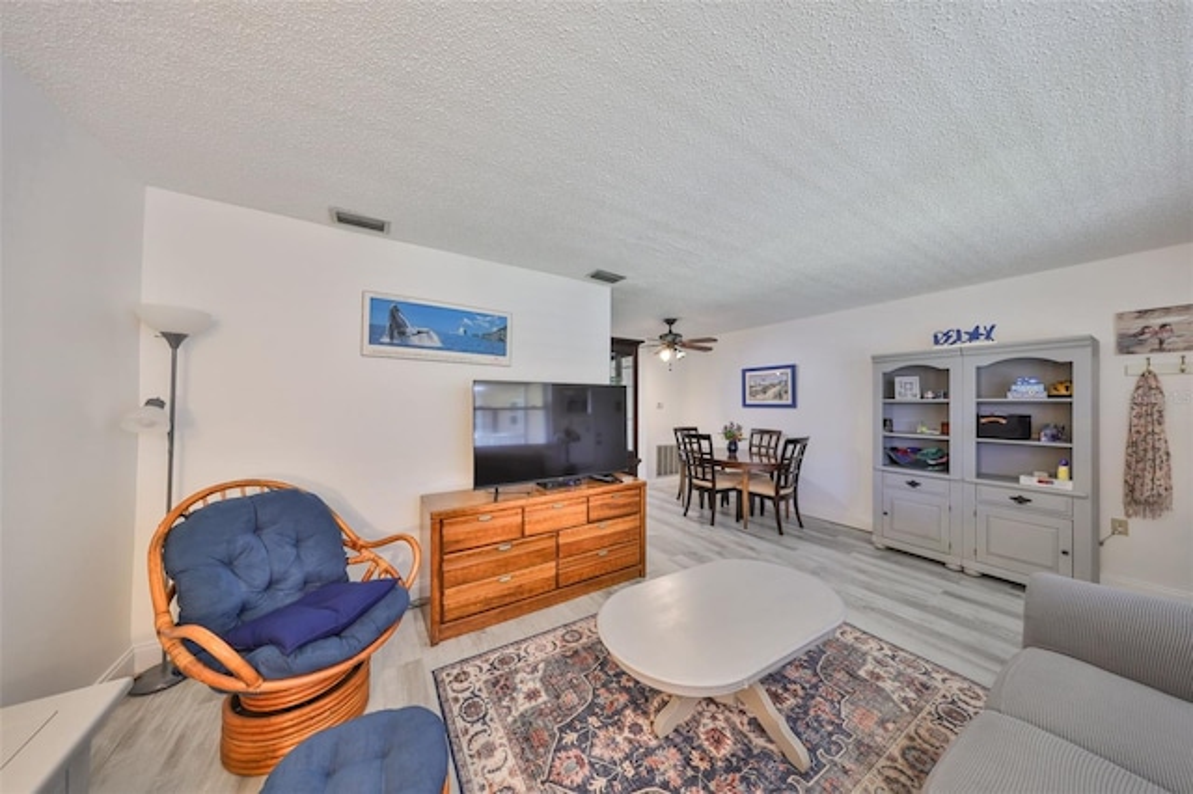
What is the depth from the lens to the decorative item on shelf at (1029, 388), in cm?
298.0
